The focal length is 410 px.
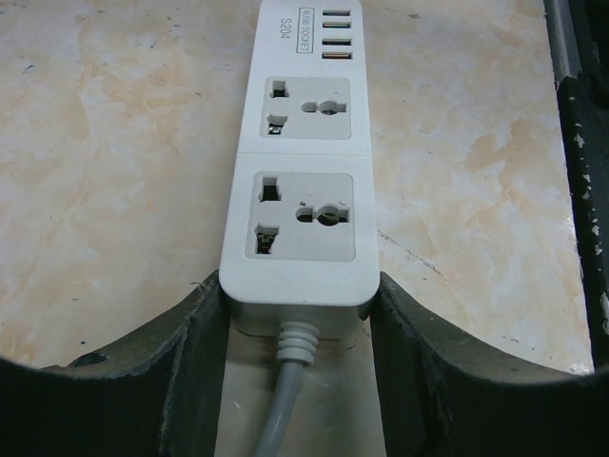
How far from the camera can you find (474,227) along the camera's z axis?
0.183 metres

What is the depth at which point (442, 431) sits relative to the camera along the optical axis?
7.4 cm

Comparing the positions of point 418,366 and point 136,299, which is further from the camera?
point 136,299

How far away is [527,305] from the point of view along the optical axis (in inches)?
6.57

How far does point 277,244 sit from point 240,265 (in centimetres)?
1.3

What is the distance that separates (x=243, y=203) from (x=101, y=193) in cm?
7.4

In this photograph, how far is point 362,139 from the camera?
0.495 feet

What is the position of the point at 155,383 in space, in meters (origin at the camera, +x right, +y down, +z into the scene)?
(-0.025, 0.026, 0.068)

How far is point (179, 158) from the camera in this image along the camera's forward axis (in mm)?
184

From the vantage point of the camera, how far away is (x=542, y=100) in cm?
22.8

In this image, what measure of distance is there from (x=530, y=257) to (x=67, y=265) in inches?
7.49

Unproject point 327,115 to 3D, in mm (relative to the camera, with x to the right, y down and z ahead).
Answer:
(9, -43, 157)

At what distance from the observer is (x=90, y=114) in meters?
0.191

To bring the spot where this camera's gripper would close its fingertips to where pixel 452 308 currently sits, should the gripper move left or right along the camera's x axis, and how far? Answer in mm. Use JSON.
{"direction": "right", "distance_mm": 60}

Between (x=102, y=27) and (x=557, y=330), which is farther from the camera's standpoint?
(x=102, y=27)

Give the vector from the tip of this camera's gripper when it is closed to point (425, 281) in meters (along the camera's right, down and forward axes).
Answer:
(0.051, 0.002, 0.018)

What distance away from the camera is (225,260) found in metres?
0.125

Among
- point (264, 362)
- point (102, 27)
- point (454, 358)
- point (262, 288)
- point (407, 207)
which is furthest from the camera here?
point (102, 27)

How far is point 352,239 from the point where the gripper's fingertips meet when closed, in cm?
3.0

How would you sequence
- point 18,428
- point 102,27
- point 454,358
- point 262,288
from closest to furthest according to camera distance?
point 18,428 → point 454,358 → point 262,288 → point 102,27

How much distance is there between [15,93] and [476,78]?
0.239 metres

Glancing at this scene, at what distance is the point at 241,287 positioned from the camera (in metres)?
0.120

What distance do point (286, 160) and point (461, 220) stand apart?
8.7cm

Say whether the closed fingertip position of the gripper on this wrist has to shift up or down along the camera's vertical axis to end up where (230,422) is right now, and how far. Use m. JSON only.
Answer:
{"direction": "down", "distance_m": 0.045}

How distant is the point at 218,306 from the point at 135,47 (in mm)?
165

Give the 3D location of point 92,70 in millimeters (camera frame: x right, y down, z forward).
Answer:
(-107, -79, 204)

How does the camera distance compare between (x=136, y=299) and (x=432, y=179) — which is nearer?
(x=136, y=299)
